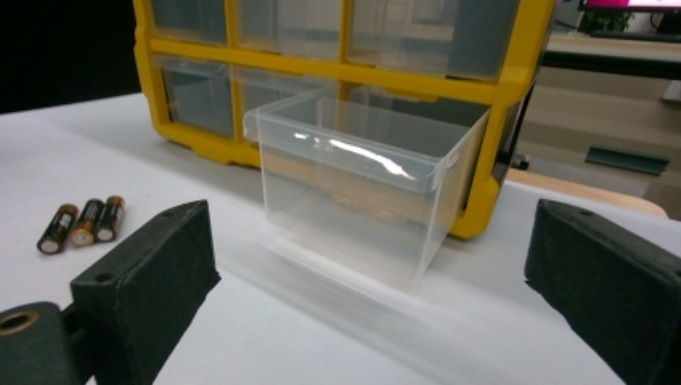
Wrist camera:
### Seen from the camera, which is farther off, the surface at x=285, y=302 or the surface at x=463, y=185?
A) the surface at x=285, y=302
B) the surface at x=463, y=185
B) the surface at x=463, y=185

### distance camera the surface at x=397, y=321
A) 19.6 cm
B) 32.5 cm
A) 19.6 cm

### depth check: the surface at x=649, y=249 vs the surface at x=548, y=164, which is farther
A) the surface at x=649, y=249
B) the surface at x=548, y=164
B) the surface at x=548, y=164

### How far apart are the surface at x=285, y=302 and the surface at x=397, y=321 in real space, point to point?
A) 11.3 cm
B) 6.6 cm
B) 6.6 cm

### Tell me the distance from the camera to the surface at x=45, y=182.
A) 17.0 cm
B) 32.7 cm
B) 32.7 cm

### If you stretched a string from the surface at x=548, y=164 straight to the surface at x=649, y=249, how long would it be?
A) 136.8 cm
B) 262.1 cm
A) 136.8 cm

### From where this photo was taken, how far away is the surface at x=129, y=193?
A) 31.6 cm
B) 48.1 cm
A) 31.6 cm

